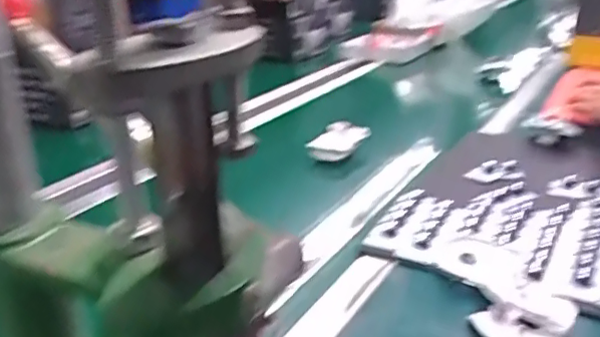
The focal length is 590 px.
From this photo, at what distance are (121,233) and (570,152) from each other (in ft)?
3.038

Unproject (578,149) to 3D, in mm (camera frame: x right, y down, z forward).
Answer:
(463, -31, 977)

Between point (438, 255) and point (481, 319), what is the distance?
11.3 centimetres

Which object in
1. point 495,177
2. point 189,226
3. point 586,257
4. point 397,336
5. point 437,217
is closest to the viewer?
point 189,226

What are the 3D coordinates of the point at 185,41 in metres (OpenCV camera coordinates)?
(-0.033, -0.036, 0.169)

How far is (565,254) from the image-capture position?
2.140ft

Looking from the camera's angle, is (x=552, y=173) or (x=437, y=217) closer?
(x=437, y=217)

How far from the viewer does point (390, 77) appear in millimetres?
1699

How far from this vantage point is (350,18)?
1643 millimetres

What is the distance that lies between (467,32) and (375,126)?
49.7 cm

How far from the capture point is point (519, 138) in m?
0.987

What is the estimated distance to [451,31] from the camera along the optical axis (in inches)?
63.02

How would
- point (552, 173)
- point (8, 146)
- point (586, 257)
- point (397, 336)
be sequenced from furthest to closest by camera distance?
point (552, 173), point (586, 257), point (397, 336), point (8, 146)

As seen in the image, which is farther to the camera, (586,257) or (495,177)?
(495,177)

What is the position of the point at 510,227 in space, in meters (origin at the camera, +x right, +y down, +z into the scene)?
(0.254, 0.071, 0.711)

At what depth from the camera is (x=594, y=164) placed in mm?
994

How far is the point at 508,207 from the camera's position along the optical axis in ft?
2.506

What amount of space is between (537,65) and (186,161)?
1.343 m

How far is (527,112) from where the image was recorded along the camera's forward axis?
102.3 cm

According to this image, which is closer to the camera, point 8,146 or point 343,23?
point 8,146

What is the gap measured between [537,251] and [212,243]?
54.9 centimetres

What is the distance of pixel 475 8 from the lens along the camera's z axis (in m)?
1.505

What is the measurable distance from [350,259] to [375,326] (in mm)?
134
